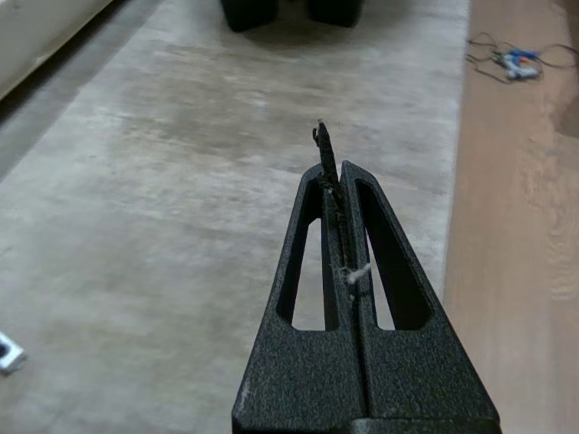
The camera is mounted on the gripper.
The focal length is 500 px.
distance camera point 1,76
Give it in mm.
1693 millimeters

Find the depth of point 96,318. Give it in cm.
127 centimeters

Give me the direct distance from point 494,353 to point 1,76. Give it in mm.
1754 millimeters

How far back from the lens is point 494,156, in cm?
157 centimeters

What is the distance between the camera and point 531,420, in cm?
105 centimeters

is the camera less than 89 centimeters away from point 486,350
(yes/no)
no

